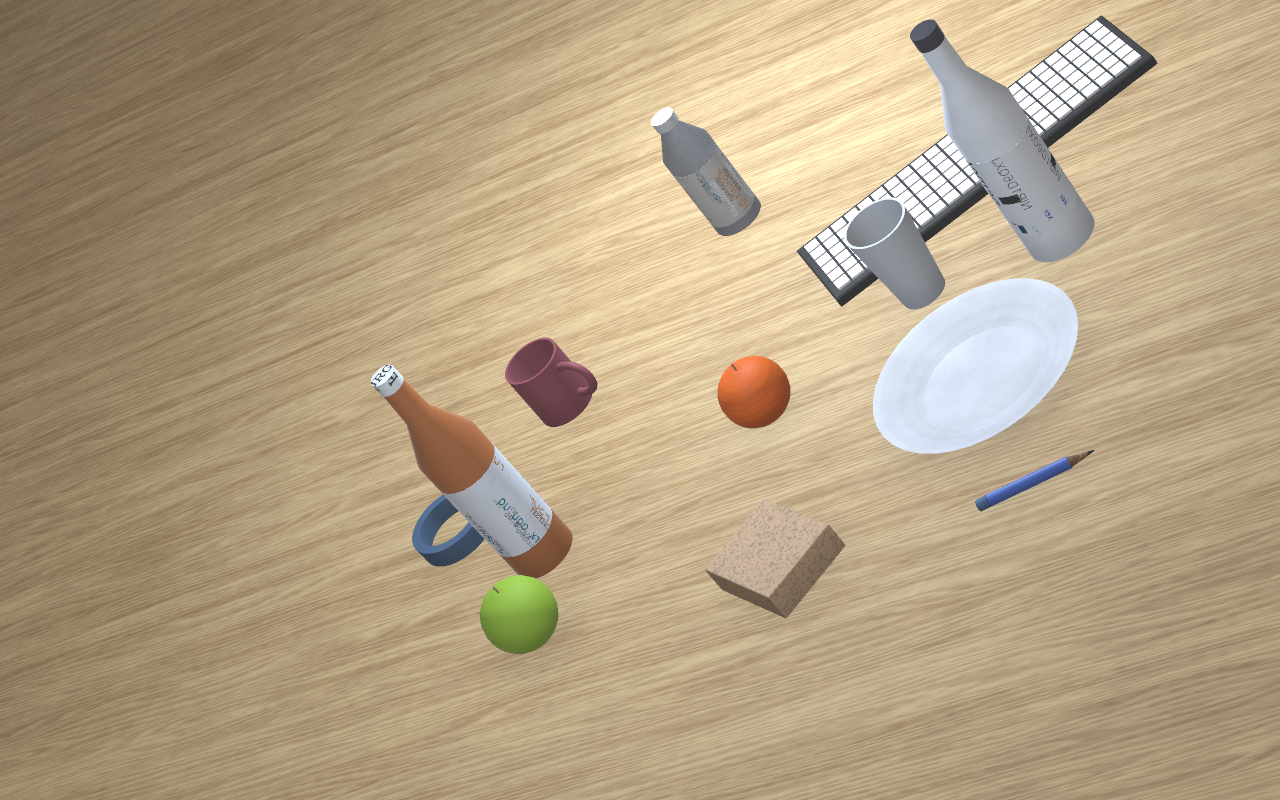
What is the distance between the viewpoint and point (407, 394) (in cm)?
282.1

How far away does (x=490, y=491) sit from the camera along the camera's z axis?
2877 mm

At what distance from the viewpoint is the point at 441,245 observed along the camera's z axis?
357.7cm

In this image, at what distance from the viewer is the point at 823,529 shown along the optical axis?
2.67 meters

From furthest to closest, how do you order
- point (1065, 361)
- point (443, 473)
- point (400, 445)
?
point (400, 445)
point (443, 473)
point (1065, 361)

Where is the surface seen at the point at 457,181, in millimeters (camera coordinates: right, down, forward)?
(-248, -297, 3672)

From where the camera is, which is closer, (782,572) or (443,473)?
(782,572)

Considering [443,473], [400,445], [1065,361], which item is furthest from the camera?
[400,445]

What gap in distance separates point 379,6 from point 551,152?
2.442 ft

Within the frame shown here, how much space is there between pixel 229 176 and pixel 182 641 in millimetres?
1035

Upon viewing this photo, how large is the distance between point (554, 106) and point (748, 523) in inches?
42.30

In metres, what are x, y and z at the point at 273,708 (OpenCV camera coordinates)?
(-0.417, 0.351, 3.072)

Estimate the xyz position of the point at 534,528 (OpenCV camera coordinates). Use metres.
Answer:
(-0.114, 0.139, 2.919)

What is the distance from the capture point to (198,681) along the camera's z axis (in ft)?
10.49

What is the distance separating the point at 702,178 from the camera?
3.14 m

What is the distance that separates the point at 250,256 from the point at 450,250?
0.45 metres

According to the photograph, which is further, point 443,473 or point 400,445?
point 400,445

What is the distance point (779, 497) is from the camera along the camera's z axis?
2.81m

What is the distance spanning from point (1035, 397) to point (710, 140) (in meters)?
0.65

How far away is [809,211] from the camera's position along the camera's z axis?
313.5 cm

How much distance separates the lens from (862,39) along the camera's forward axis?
130.91 inches

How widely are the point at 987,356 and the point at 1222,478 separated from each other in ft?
1.21

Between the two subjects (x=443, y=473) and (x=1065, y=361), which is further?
(x=443, y=473)
